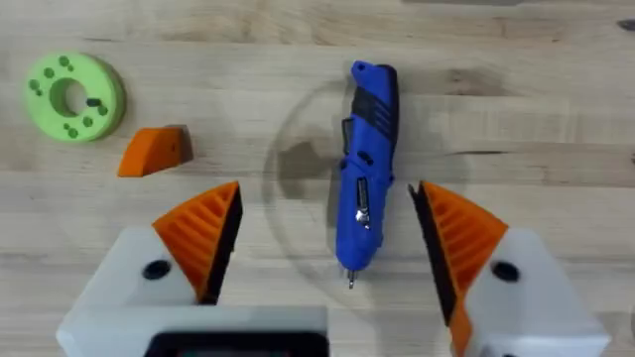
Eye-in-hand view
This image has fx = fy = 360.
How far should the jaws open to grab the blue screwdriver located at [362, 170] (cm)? About 5.1 cm across.
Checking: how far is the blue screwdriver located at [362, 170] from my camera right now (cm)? That's 34.3 cm.
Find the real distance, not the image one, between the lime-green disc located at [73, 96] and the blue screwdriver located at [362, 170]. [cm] My estimate is 30.4 cm.
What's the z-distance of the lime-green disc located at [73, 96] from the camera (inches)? I'd estimate 14.6 in.
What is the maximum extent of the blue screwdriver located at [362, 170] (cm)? Probably 19.7 cm.
